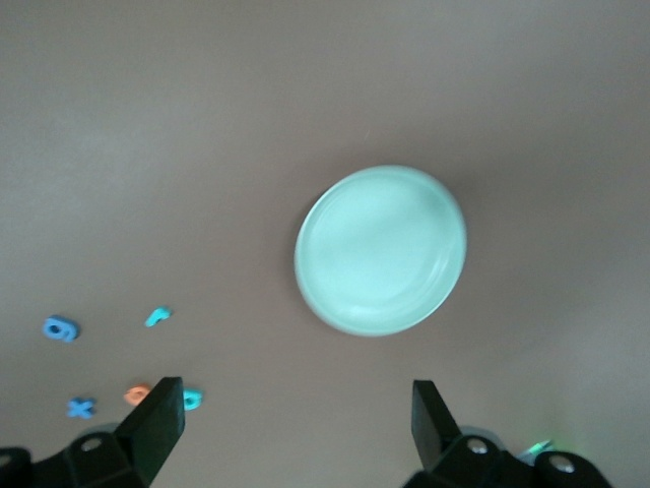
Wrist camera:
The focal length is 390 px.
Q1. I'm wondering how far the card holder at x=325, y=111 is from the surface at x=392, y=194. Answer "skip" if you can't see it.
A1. skip

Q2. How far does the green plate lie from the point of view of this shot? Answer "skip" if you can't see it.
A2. About 46.9 cm

